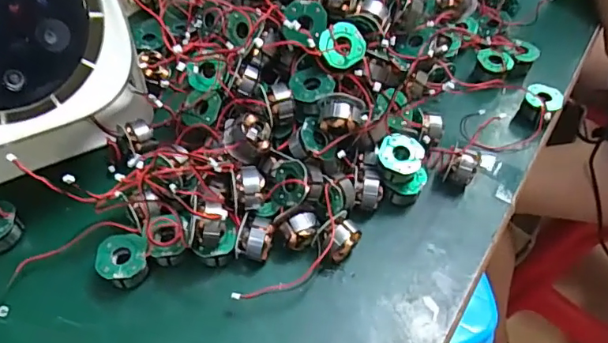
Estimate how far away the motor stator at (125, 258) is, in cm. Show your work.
Opposite edges: (121, 234), (121, 289)
Real span ≈ 3.6 cm
Span in the image = 289 - 234 = 55 px
Focal length ≈ 510 px
Distance from the camera = focal length · real span / span in the image = 510 · 3.6 / 55 = 33.4 cm
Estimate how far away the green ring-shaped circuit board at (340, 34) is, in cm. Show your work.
Opposite edges: (330, 25), (355, 64)
Real span ≈ 3.2 cm
Span in the image = √((355 - 330)² + (64 - 25)²) = 46 px
Distance from the camera = focal length · real span / span in the image = 510 · 3.2 / 46 = 35.5 cm
